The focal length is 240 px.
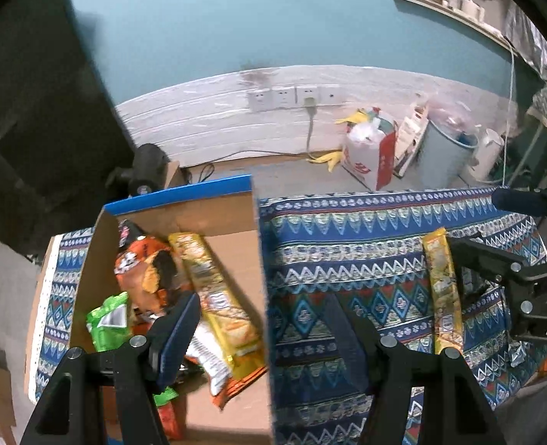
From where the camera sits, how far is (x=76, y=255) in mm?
362

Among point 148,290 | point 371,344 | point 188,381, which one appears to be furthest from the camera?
point 188,381

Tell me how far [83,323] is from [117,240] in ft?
0.452

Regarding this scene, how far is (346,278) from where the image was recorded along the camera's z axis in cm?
30.0

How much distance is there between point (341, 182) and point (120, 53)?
0.960m

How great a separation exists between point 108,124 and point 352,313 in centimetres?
92.1

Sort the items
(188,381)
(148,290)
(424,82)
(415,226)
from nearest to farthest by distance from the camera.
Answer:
(148,290), (188,381), (415,226), (424,82)

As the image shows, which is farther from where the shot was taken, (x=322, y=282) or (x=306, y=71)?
(x=306, y=71)

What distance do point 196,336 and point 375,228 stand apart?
291 millimetres

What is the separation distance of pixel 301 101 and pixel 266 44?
247 mm

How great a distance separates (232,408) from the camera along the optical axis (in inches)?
8.31

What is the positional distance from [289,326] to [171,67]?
2.668ft

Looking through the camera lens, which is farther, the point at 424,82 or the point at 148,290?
the point at 424,82

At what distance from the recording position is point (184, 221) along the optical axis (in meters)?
0.319

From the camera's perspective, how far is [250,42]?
581 millimetres

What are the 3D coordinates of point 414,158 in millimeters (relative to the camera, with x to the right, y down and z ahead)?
(602, -278, 857)

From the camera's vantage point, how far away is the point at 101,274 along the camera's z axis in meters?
0.249

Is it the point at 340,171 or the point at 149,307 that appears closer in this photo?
the point at 149,307

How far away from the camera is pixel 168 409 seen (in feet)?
0.647

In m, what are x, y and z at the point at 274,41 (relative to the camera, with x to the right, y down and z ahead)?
(0.010, -0.571, 0.584)

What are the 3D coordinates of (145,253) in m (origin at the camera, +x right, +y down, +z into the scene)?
(-0.157, 0.038, 0.258)

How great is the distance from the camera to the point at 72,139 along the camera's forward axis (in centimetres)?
47.7

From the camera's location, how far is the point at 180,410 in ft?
0.682
